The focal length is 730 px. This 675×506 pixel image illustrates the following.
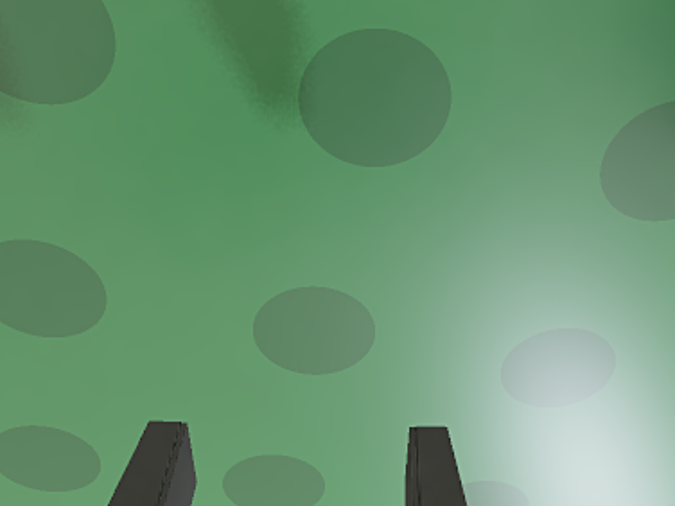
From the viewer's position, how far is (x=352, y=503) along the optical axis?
0.637ft

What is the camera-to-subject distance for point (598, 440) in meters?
0.177

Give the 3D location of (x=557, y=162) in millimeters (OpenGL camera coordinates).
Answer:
(40, 16, -128)

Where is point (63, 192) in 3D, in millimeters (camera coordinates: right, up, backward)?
(-49, 11, -135)

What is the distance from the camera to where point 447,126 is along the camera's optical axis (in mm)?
125

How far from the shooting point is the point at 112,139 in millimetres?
128

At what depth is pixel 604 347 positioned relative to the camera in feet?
0.516

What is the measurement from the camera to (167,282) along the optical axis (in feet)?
0.485

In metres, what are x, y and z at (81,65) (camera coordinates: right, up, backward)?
(-0.041, 0.030, -0.119)

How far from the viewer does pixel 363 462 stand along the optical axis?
183 millimetres

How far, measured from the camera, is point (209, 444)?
0.589 ft

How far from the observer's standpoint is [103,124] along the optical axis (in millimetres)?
126
